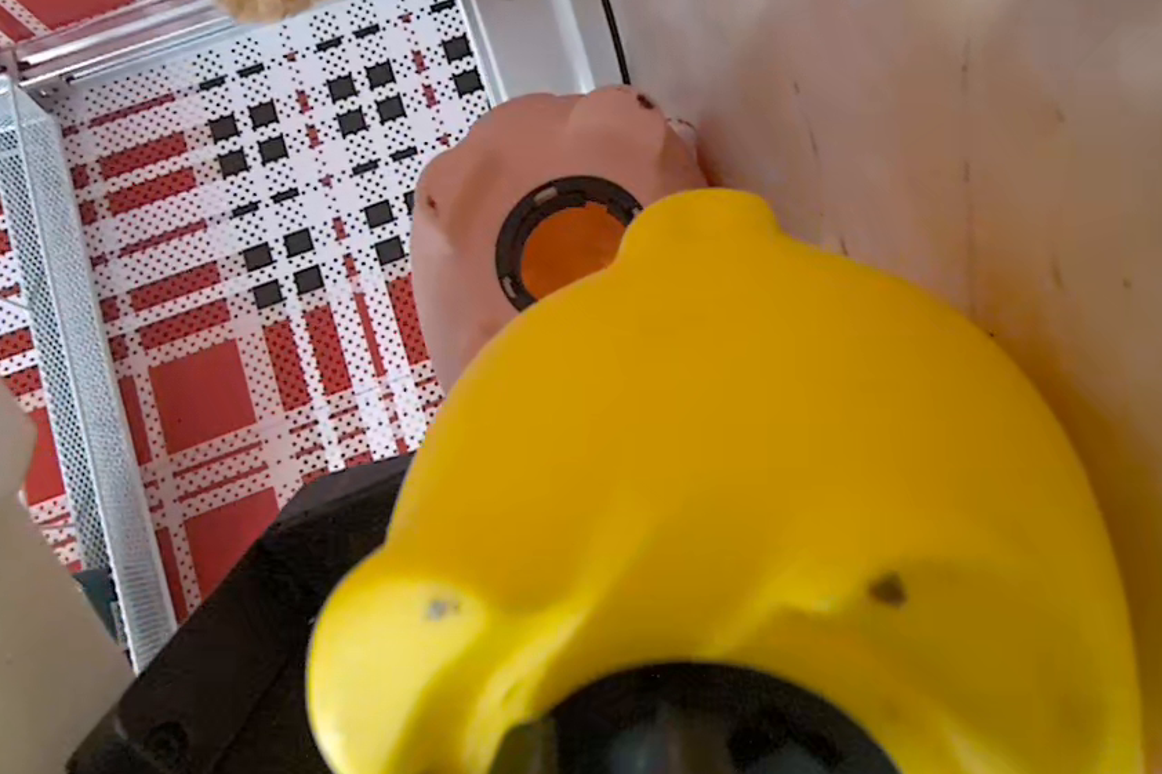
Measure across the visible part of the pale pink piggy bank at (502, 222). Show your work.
Physical size ≈ 8.5 cm
Opposite edges: (414, 292), (654, 104)
Apparent size = sqrt((654 - 414)^2 + (292 - 104)^2) = 305 px
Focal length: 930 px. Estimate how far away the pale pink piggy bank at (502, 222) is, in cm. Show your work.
Distance from the camera = focal length * physical size / apparent size = 930 * 8.5 / 305 = 25.9 cm
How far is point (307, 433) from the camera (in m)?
0.739
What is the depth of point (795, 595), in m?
0.094
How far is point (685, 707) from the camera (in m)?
0.097
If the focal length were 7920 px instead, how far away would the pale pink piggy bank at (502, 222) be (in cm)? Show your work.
Distance from the camera = focal length * physical size / apparent size = 7920 * 8.5 / 305 = 220.7 cm
